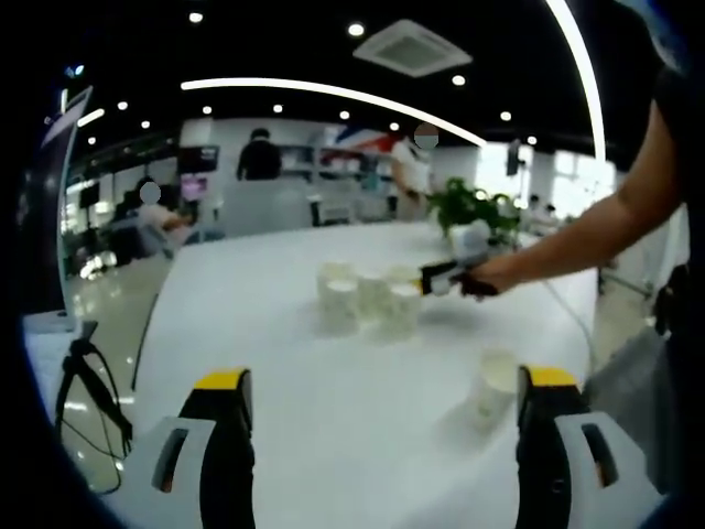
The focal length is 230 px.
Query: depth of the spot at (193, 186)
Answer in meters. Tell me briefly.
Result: The spot at (193, 186) sits 2.052 meters from the camera.
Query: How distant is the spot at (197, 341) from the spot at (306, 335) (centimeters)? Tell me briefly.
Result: distance from the spot at (306, 335) to the spot at (197, 341) is roughly 20.5 centimeters
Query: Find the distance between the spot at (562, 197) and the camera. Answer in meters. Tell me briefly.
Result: The camera is separated from the spot at (562, 197) by 3.881 meters.
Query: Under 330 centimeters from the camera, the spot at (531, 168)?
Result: nope
